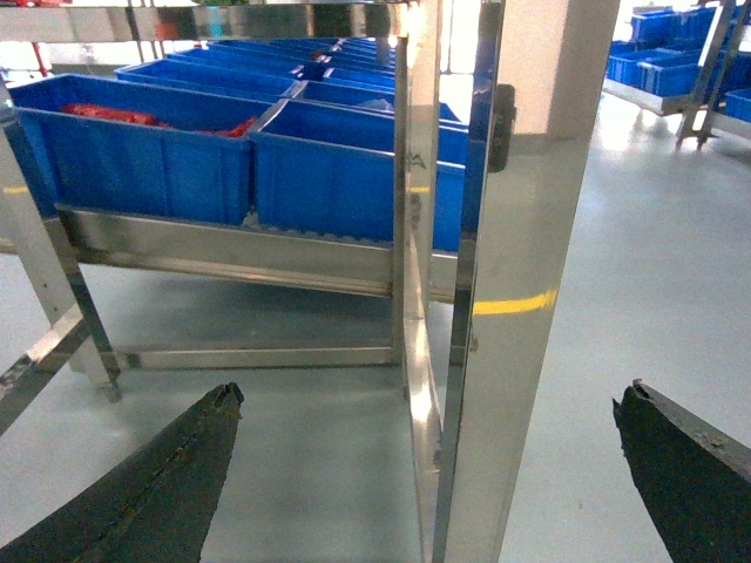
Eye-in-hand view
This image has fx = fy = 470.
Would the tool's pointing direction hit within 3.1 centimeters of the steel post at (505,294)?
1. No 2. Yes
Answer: 1.
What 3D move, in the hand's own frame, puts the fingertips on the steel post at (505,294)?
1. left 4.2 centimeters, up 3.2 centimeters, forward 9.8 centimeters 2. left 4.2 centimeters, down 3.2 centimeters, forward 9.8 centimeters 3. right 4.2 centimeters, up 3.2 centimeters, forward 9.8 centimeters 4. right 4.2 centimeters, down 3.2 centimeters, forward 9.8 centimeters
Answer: 4.
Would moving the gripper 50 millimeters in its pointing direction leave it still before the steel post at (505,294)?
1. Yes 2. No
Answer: 1.
